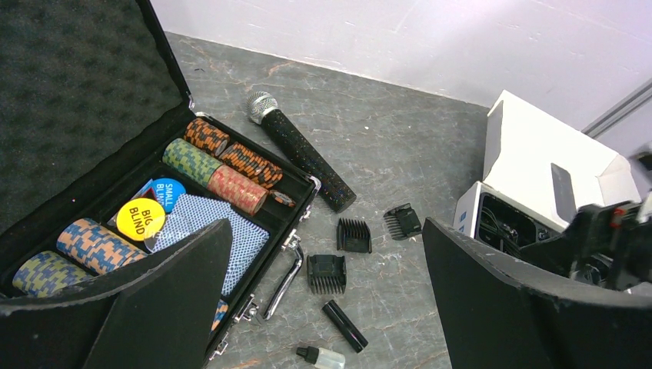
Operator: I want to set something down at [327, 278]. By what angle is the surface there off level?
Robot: About 10°
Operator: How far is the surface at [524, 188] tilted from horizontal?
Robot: About 4°
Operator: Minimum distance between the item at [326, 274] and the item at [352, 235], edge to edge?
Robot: About 0.017 meters
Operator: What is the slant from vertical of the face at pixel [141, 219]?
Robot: About 83°
